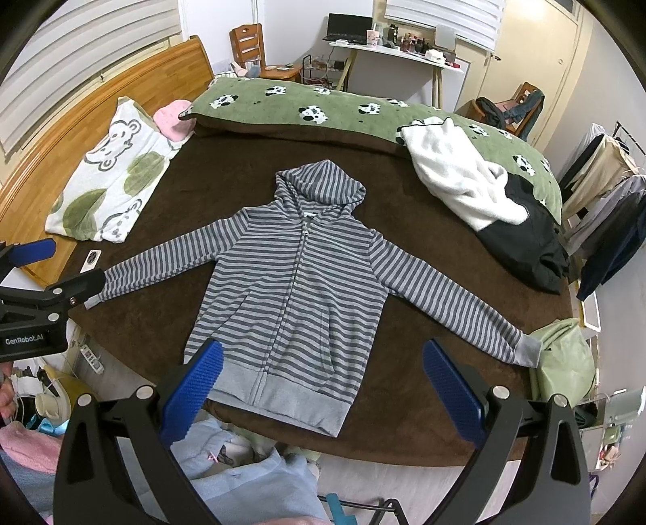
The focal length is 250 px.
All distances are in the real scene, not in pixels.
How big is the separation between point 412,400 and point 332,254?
40.1 cm

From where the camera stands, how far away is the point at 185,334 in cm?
50.3

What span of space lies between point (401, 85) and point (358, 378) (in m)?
2.363

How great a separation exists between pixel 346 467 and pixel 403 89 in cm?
269.6

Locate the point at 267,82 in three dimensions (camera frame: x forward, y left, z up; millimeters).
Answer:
(910, 254, 882)

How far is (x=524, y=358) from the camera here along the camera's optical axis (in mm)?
455

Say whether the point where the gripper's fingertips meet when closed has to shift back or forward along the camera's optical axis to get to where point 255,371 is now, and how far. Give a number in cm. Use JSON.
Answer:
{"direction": "forward", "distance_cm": 33.4}

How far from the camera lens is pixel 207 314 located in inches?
20.57

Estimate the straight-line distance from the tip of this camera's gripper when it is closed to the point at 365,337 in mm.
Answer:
413

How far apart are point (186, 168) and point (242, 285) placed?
0.611 metres

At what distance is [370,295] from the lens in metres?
0.578

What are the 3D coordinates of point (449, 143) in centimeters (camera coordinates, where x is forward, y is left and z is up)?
(70.4, -44.7, 43.7)

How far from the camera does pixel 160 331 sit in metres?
0.500

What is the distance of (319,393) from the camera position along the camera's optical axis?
44.8cm

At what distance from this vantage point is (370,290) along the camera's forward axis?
584 millimetres

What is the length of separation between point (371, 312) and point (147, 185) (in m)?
0.923

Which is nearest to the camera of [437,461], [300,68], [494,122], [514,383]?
[437,461]

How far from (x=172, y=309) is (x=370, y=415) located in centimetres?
52.0

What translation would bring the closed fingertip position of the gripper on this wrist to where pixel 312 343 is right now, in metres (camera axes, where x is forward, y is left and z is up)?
(0.375, 0.020, -0.121)

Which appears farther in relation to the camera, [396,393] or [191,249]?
[191,249]

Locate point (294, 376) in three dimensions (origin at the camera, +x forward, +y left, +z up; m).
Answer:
(0.459, 0.054, -0.216)

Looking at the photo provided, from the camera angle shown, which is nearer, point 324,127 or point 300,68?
point 324,127

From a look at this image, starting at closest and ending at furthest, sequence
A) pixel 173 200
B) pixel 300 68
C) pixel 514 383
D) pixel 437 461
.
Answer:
pixel 437 461, pixel 514 383, pixel 173 200, pixel 300 68

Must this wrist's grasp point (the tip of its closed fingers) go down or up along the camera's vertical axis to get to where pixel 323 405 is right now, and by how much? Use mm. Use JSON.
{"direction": "down", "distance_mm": 233}

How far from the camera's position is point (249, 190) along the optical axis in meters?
0.756

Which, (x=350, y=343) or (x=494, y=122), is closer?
(x=350, y=343)

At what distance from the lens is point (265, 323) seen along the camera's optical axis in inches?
20.68
